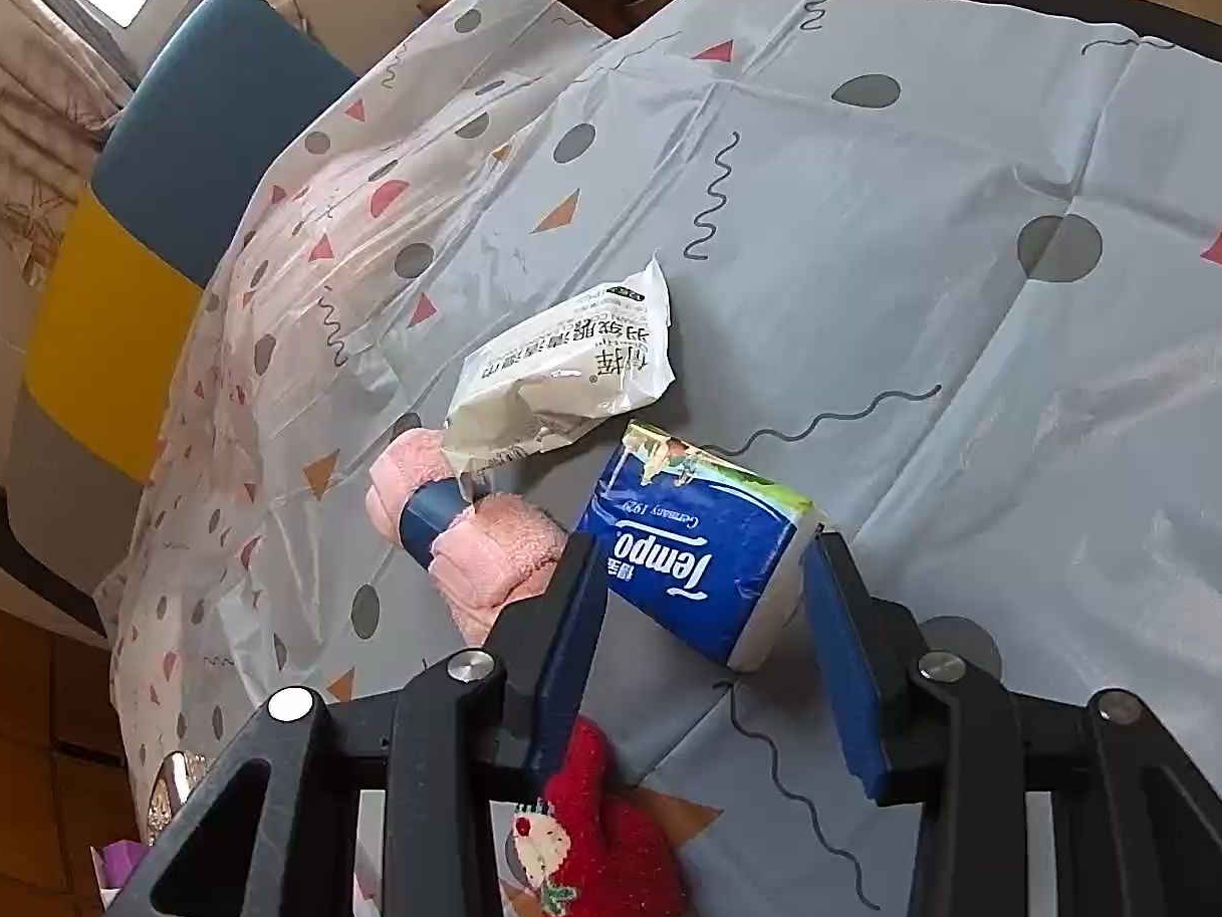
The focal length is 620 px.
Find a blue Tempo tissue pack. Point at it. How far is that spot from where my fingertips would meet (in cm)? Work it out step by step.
Where the fingertips would meet: pixel (709, 552), depth ~ 12.9 cm
Blue Tempo tissue pack: pixel (699, 546), depth ~ 17.3 cm
Forward = object depth - fingertip depth = 17.3 - 12.9 = 4.4 cm
Right of the fingertips ~ -0.2 cm
Down from the fingertips ~ 1.1 cm
Total distance = sqrt(forward**2 + right**2 + down**2) = sqrt(4.4**2 + (-0.2)**2 + 1.1**2) = 4.5 cm
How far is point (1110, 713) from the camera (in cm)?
6.2
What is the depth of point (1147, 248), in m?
0.159
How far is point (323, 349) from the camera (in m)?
0.366
